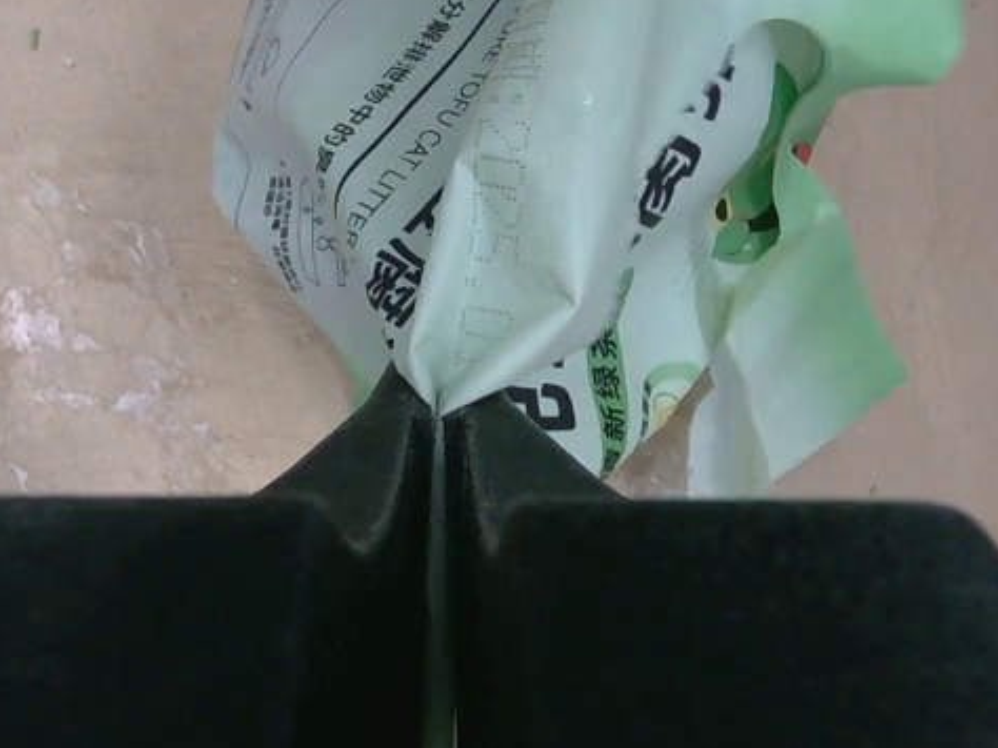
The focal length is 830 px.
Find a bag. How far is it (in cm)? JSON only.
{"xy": [569, 5], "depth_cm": 12.5}
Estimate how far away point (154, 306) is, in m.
0.293
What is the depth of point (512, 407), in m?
0.108
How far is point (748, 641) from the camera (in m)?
0.031
